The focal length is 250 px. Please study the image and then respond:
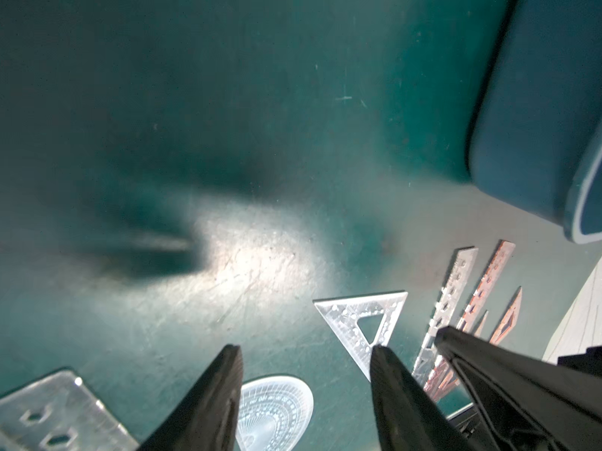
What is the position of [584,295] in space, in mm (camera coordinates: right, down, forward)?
(596, 137, 517)

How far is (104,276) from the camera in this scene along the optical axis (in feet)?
0.324

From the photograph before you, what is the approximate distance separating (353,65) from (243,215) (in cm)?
8.0

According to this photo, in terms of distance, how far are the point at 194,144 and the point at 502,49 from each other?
6.95 inches

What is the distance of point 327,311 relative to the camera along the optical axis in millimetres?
165

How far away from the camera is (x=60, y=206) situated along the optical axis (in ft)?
0.279

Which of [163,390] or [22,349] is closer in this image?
[22,349]

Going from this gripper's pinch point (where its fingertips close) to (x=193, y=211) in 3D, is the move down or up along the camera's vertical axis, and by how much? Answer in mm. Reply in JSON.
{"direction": "up", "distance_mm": 54}

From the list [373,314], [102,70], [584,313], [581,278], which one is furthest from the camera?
[584,313]

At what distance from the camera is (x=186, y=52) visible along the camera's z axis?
0.084 m

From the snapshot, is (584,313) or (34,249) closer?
(34,249)

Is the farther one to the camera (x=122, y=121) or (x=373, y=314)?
(x=373, y=314)

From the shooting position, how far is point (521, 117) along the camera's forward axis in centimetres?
13.2

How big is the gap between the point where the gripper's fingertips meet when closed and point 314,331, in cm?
7.3

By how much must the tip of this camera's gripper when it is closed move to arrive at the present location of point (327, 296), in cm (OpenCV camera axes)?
(1.4, -0.7, 6.4)

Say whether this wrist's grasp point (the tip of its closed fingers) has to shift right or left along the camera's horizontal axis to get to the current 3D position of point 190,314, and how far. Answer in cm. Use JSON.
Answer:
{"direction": "left", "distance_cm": 5.5}

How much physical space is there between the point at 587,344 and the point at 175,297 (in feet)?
2.635

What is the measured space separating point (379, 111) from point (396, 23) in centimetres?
3.5

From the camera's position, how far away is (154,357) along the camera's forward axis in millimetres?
121

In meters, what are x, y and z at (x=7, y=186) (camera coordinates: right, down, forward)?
(-0.088, -0.011, 0.078)

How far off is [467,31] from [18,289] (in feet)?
0.741

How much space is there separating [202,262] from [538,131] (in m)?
0.177

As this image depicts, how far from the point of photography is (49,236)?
87 millimetres

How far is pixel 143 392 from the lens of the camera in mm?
126

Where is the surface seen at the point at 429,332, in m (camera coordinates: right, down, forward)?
(0.126, 0.098, 0.246)

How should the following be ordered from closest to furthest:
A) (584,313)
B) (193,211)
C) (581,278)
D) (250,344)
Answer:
(193,211), (250,344), (581,278), (584,313)

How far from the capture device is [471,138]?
0.535 feet
